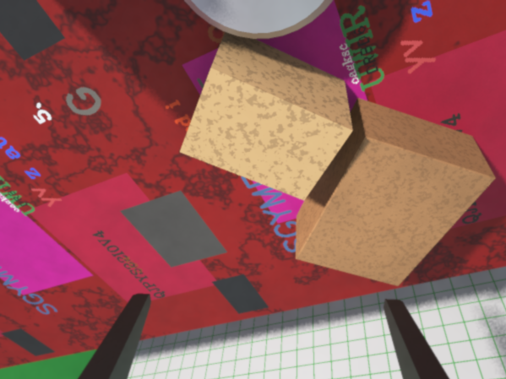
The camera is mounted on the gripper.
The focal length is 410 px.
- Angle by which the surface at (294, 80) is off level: 90°
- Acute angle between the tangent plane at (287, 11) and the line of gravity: 90°
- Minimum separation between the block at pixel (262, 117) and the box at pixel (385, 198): 1.2 cm
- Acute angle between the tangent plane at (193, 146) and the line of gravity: 90°
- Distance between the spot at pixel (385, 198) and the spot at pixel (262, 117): 9.3 cm
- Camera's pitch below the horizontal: 50°
